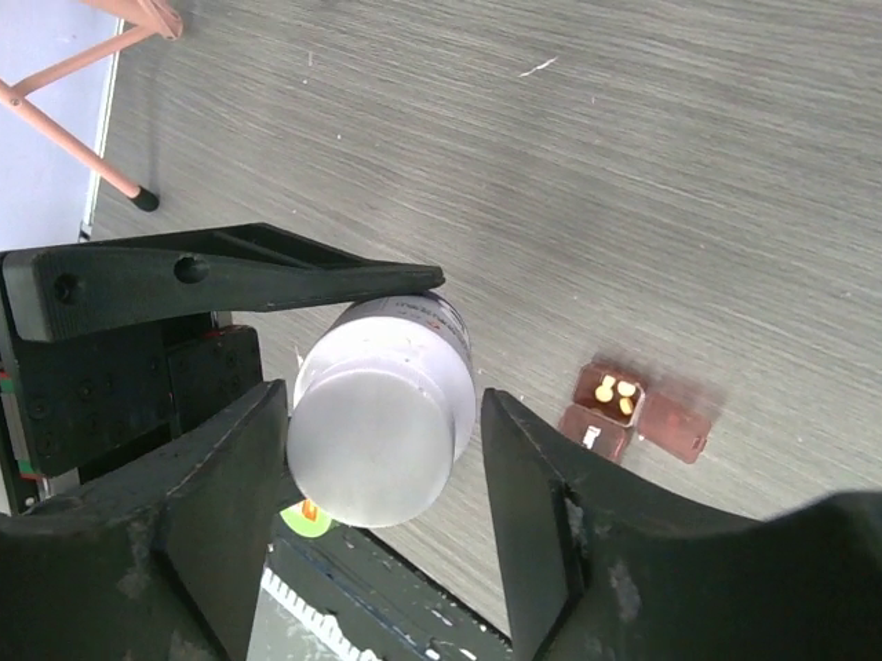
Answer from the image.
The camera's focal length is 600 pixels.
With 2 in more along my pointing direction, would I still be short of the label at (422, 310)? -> no
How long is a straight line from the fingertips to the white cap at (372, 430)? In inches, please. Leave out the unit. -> 0.6
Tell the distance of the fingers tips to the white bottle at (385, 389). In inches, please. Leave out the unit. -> 0.7
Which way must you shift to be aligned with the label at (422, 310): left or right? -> right
